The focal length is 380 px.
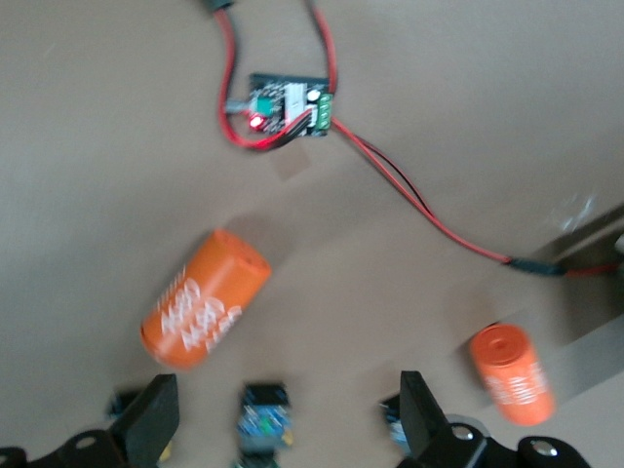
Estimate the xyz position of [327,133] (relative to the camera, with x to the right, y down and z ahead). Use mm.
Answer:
(8, -69, 249)

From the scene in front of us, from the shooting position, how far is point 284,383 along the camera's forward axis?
30.4 cm

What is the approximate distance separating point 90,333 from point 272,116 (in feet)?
0.626

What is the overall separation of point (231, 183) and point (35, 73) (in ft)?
0.394

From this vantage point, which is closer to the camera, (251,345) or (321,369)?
(251,345)

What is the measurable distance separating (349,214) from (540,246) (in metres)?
0.175

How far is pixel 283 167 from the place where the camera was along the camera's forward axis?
25.1 centimetres

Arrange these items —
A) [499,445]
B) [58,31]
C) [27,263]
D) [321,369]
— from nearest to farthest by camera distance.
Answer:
[499,445], [58,31], [27,263], [321,369]

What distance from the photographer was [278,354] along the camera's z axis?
29.5 centimetres

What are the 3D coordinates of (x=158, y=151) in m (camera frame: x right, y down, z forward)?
(-0.096, -0.053, 0.231)

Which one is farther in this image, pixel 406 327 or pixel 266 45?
pixel 406 327

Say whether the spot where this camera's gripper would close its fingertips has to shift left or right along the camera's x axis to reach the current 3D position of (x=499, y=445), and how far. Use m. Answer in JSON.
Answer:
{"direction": "right", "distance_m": 0.064}

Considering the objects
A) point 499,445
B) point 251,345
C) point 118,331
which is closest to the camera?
point 499,445

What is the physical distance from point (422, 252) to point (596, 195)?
161mm

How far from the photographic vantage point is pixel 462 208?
291 mm

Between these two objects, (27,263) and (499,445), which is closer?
(499,445)

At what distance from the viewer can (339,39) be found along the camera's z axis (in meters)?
0.235

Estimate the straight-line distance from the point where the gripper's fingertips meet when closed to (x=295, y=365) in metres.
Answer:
0.143

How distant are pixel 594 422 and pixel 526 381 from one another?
0.191 metres

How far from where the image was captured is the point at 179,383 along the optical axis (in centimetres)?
28.3

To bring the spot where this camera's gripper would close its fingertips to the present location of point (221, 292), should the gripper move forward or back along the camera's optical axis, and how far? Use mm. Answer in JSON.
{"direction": "forward", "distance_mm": 60}

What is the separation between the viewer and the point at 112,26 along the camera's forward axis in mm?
207

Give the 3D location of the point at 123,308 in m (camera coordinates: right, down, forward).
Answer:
(-0.131, 0.048, 0.256)

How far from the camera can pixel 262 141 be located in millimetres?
229

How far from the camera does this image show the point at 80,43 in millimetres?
206

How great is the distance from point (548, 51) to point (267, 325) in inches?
11.21

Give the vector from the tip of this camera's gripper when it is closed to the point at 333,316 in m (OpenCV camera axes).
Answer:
(0.025, -0.001, 0.130)
